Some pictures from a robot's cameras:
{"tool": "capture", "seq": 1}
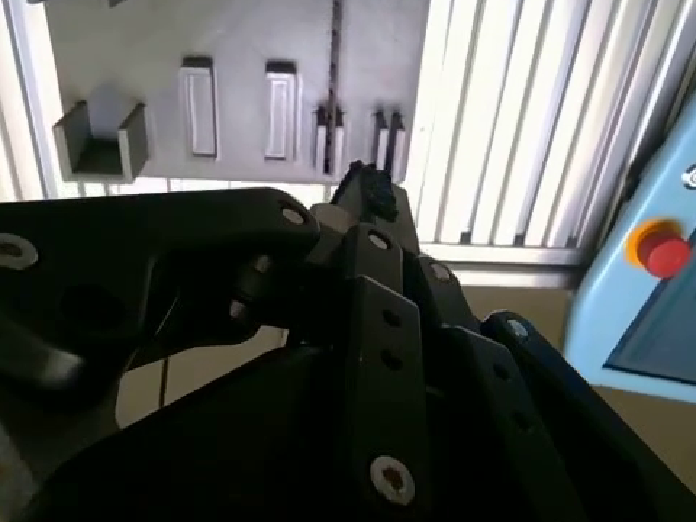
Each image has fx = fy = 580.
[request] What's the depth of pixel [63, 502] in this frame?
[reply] Looks like 5.7 centimetres.
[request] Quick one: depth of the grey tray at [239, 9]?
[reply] The grey tray at [239, 9] sits about 30.3 centimetres away.
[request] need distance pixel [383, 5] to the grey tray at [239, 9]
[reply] I'd say 7.8 centimetres.
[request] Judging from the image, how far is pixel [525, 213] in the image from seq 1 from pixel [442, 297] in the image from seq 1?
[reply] The distance is about 30.7 centimetres.
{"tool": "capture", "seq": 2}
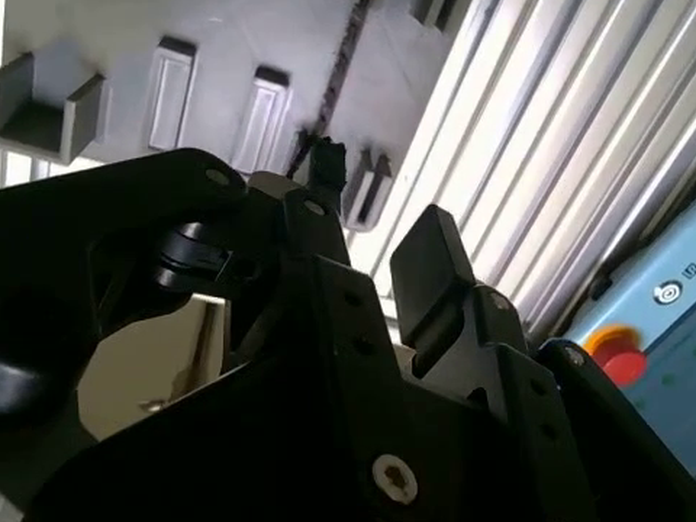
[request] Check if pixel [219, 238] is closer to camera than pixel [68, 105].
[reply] Yes
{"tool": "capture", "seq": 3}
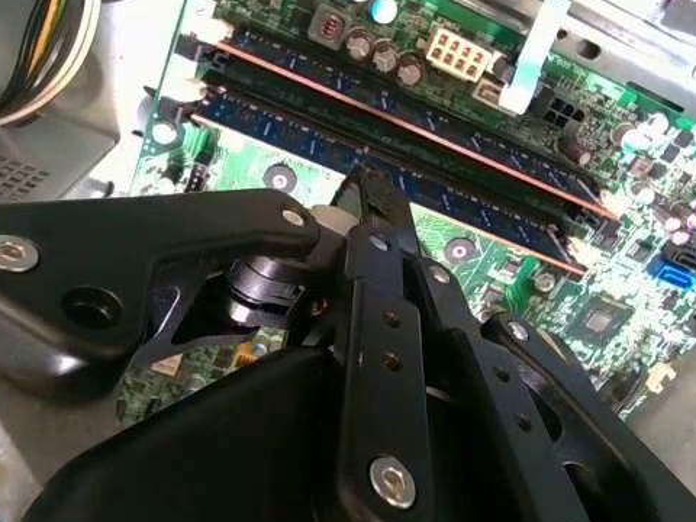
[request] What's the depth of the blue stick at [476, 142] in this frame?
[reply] 18.0 centimetres.
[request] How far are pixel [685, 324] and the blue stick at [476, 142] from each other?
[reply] Estimated: 13.9 centimetres.
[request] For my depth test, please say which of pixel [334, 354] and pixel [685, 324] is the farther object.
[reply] I'd go with pixel [685, 324].
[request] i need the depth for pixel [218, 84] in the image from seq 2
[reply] Its depth is about 28.3 centimetres.
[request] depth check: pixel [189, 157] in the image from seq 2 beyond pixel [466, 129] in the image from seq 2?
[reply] No
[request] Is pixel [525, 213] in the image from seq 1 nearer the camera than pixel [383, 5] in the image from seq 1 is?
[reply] No
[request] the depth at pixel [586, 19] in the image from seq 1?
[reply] 32.3 centimetres from the camera.
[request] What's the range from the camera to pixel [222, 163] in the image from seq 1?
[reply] Pixel [222, 163] in the image from seq 1 sits about 35.1 centimetres away.
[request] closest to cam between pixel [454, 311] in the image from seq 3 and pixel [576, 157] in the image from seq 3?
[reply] Looks like pixel [454, 311] in the image from seq 3.
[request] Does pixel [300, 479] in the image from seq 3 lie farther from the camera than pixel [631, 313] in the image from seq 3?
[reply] No
